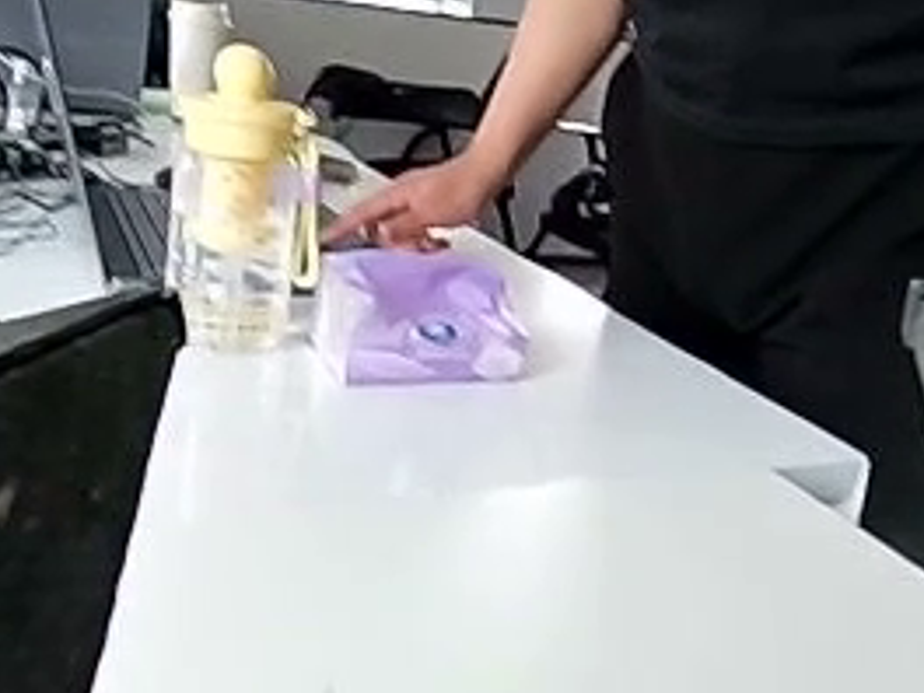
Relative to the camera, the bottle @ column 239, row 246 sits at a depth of 644 mm.
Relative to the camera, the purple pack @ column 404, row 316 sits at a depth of 642 mm.
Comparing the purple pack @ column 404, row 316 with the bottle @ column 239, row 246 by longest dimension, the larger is the bottle.
